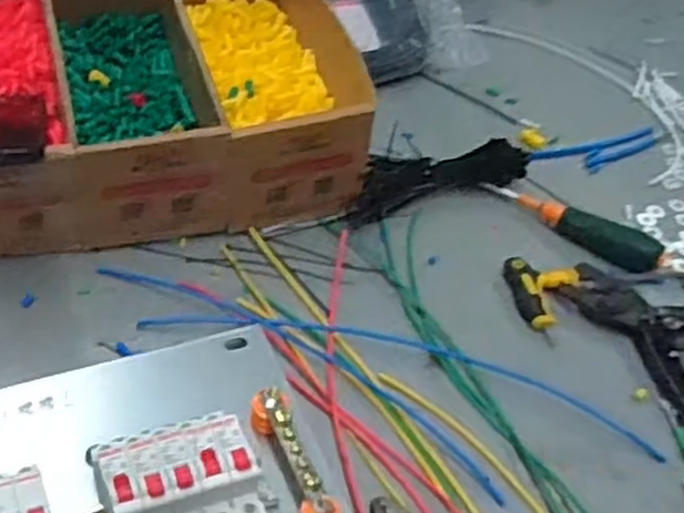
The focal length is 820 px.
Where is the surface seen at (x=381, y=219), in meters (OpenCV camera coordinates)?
(0.034, -0.034, 0.779)

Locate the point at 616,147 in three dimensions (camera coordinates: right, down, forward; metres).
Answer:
(0.284, -0.115, 0.937)

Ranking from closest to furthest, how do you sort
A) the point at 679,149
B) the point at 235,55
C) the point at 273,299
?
the point at 273,299, the point at 235,55, the point at 679,149

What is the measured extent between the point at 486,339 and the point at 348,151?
0.643 feet

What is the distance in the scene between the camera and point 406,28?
98.1 centimetres

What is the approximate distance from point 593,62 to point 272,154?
0.556 meters

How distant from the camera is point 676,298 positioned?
792 millimetres

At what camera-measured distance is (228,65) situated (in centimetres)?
81.2

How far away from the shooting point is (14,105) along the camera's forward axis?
0.710m

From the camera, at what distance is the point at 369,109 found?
0.707 metres

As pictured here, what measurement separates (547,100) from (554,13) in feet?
0.817

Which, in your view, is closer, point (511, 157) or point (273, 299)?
point (273, 299)

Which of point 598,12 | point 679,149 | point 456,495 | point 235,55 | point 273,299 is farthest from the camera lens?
point 598,12

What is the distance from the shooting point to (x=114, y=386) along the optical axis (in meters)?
0.579

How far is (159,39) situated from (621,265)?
0.507 meters

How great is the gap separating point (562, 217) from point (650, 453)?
250mm

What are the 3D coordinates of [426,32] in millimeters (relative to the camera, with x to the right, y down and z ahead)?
(95, -268, 1016)

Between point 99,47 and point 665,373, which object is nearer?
point 665,373

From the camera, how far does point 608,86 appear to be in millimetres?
1035

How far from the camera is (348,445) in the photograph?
59.7 centimetres

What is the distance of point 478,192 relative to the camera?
2.755 feet

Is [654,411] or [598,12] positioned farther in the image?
[598,12]

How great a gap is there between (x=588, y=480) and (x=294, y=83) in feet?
1.440
